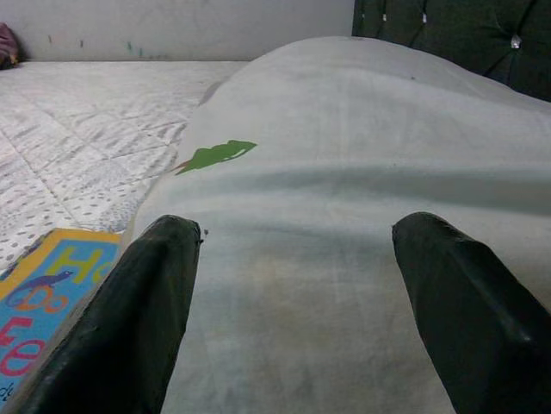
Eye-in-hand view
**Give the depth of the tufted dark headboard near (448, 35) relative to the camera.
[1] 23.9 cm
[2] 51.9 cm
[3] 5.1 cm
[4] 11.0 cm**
2

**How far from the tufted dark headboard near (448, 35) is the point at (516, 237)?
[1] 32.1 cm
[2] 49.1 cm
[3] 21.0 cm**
2

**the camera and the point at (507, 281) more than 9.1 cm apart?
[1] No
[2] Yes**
1

